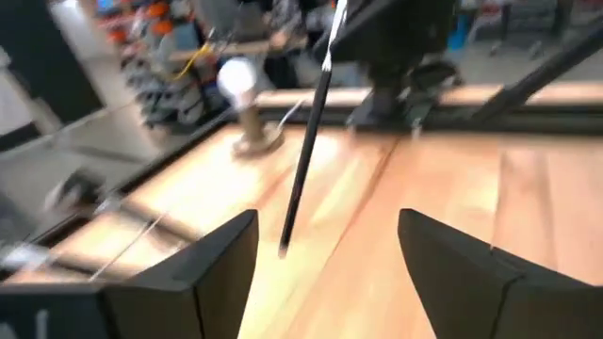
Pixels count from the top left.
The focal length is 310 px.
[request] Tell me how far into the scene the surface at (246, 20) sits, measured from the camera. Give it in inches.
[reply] 84.6 inches.
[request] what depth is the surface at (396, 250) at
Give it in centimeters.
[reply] 29.2 centimeters.
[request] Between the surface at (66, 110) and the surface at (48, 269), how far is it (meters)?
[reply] 4.486 meters.
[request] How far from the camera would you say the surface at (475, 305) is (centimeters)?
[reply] 6.7 centimeters.
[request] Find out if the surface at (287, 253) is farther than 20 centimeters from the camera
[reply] Yes.
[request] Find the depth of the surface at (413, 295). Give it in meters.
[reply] 0.251 meters.
